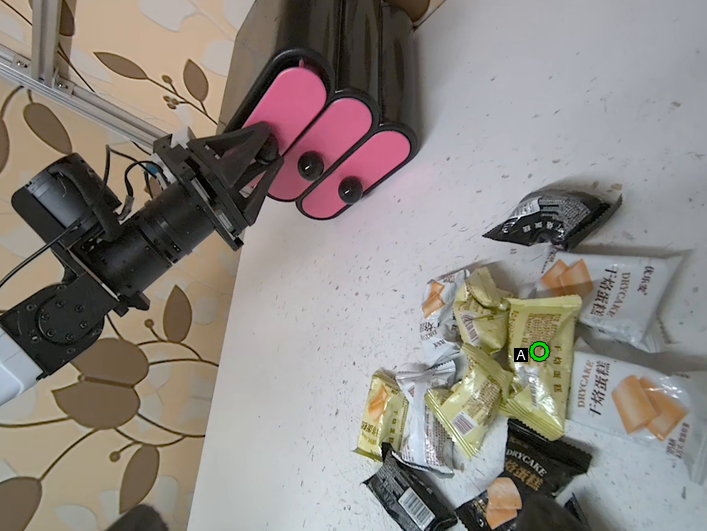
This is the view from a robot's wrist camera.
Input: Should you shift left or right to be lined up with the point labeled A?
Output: Right.
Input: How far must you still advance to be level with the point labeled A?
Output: ~156 millimeters.
